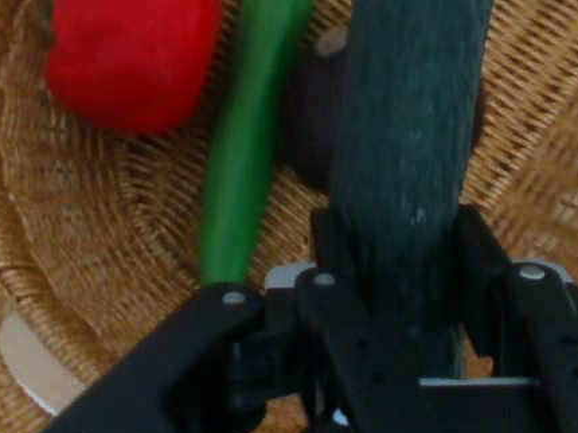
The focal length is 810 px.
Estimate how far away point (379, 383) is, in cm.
11.0
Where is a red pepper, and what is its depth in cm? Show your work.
Pixel: (137, 11)
Endpoints: (53, 13), (212, 52)
Apparent size = √((212 - 53)² + (52 - 13)²) = 164 px
True size ≈ 6.6 cm
Distance from the camera = focal length × true size / apparent size = 810 × 6.6 / 164 = 32.6 cm
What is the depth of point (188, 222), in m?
0.364
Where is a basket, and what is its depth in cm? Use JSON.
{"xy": [84, 213], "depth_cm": 35.1}
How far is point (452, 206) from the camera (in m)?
0.180
